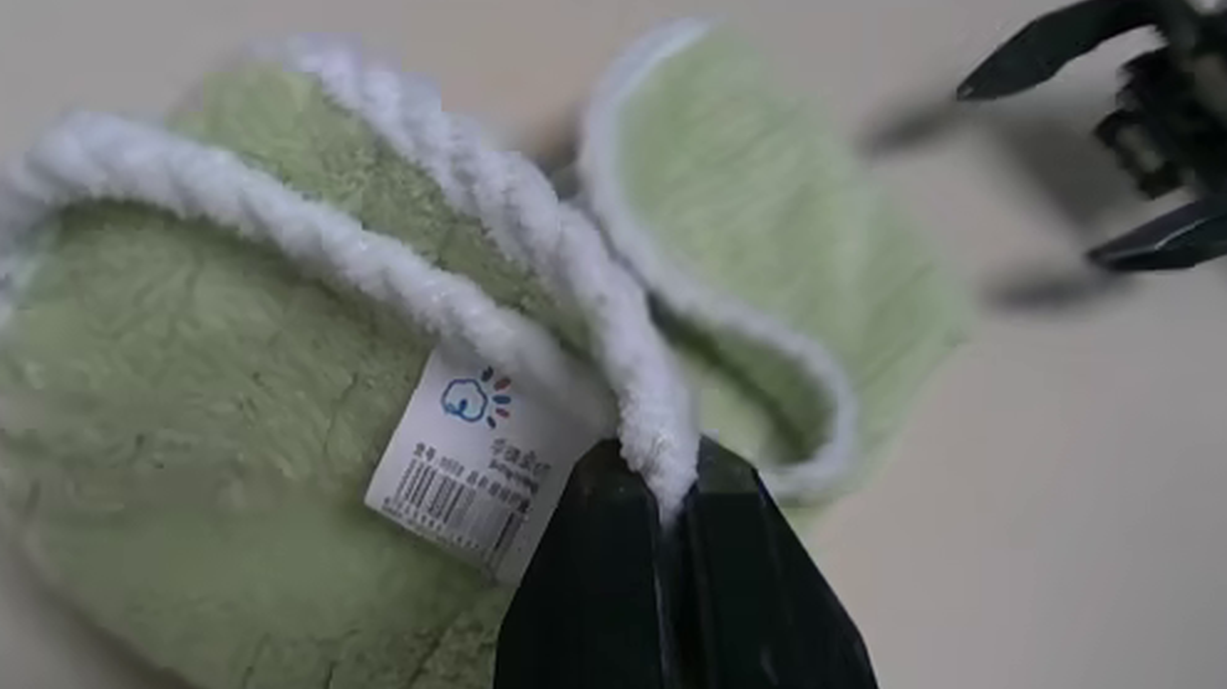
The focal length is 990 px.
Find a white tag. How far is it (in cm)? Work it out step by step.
Pixel: (487, 464)
Endpoints: (437, 541), (525, 381)
Apparent span = √((525 - 437)² + (541 - 381)²) = 183 px
Physical span ≈ 2.4 cm
Depth = focal length · physical span / apparent span = 990 · 2.4 / 183 = 13.0 cm
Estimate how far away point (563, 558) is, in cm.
9.0
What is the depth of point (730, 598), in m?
0.09
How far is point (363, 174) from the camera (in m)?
0.13
